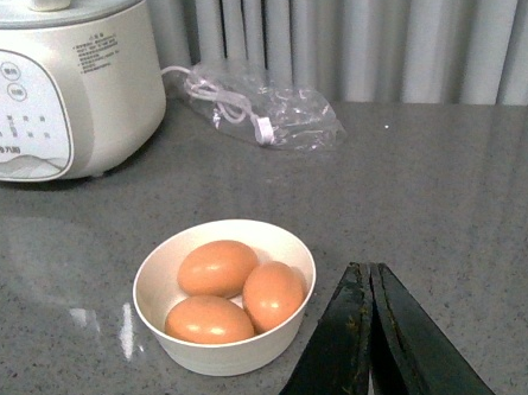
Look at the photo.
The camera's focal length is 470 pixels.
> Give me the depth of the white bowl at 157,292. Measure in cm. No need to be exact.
32
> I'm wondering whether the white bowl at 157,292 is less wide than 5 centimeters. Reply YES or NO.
NO
